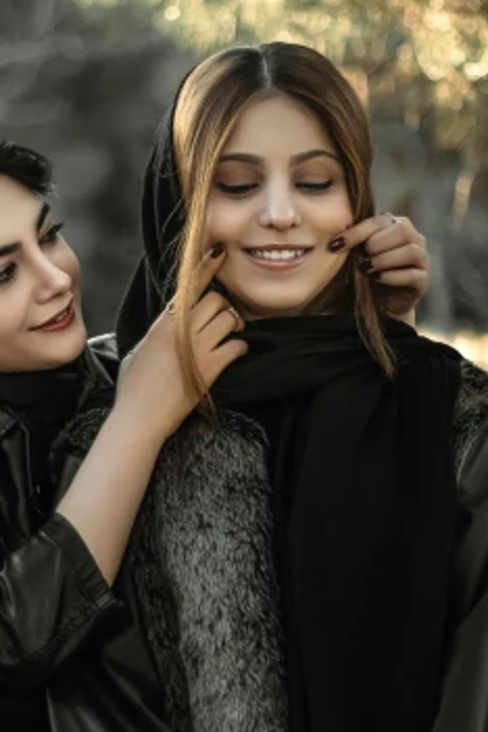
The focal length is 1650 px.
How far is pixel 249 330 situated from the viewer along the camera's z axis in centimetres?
192

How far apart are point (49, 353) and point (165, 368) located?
285 mm

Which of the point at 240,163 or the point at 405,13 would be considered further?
the point at 405,13

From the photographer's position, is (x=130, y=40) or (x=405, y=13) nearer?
(x=405, y=13)

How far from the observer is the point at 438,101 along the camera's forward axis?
4.65m

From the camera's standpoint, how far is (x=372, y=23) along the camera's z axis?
4.45 m

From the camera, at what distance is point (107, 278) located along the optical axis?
46.2ft

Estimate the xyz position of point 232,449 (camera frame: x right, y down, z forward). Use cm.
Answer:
(-1, 10, 189)

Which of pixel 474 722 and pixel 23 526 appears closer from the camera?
pixel 474 722

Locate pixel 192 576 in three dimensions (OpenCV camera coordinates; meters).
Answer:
(-0.06, 0.23, 1.83)

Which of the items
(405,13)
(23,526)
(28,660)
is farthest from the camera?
(405,13)

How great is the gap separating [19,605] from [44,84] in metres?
12.7

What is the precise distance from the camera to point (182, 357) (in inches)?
72.8

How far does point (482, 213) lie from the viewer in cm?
1380

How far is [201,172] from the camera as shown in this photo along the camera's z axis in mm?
1923

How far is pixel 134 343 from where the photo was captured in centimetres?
210

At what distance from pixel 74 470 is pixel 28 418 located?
0.24 metres

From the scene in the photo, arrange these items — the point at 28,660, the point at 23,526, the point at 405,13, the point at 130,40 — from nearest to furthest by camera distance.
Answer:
the point at 28,660
the point at 23,526
the point at 405,13
the point at 130,40

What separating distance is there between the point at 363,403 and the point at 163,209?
14.8 inches

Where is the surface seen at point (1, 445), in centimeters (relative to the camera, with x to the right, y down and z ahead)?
(-30, 10, 207)

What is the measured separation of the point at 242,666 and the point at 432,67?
2.83 metres

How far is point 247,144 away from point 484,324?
14.4 m

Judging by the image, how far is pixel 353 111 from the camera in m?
2.01
